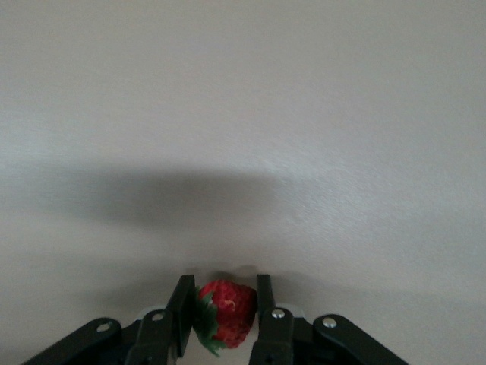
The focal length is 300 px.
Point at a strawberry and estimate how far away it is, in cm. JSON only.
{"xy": [225, 303], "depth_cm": 12.8}
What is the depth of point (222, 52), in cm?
17.7
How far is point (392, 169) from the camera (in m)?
0.17
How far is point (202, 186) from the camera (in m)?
0.17
